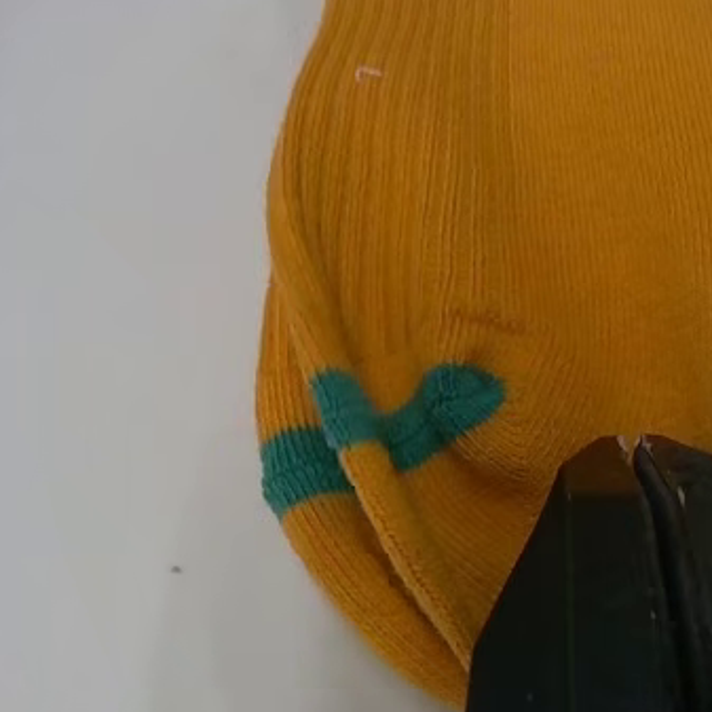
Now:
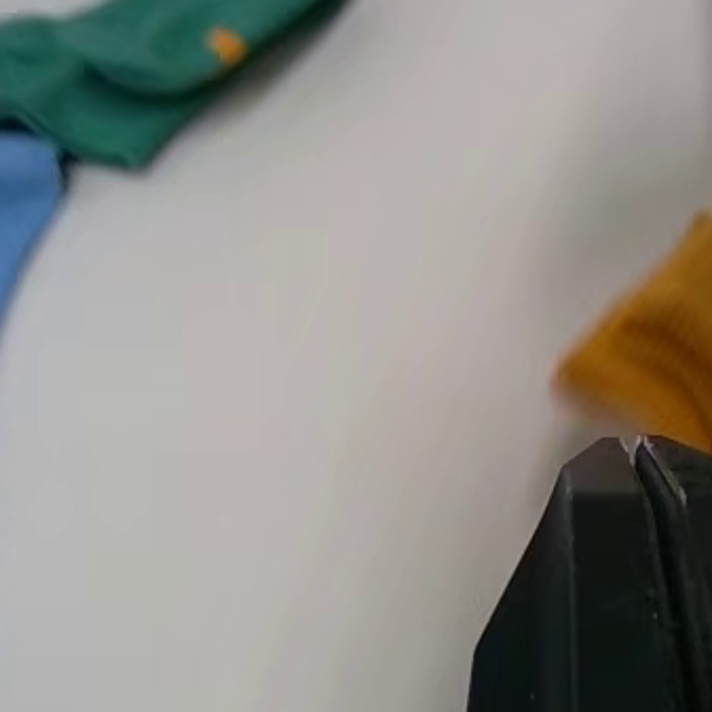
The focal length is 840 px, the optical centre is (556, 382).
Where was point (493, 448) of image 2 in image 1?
[50, 381]
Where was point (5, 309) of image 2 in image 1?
out of view
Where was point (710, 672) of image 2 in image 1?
on the gripper
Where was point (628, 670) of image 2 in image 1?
on the gripper
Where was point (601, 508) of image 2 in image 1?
on the gripper
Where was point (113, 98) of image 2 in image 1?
out of view
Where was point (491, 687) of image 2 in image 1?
on the gripper
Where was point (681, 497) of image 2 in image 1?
on the gripper
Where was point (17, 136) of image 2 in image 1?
out of view
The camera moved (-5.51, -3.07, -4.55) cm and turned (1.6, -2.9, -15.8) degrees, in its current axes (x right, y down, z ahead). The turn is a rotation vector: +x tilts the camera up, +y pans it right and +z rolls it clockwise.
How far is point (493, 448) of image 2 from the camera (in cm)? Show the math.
Same point in image 1: (50, 381)
Lens distortion: small
With the camera's turn undone = (50, 381) rotated by (-1.6, 2.9, 15.8) degrees = (122, 276)
Shift in x = 122 - 493 = -371 px
Pixels from centre = 122 - 556 = -434 px
Depth = (focal length · move right - pixels from centre · move ahead) / shift = (840 · (-5.51) - (-434) · (-4.55)) / (-371) = (-4628.4 - 1974.7) / (-371) = -6603.1 / (-371) = 17.8 cm
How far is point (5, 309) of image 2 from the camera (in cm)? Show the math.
Same point in image 1: out of view, so can't triangulate
Depth ≈ 21.9 cm
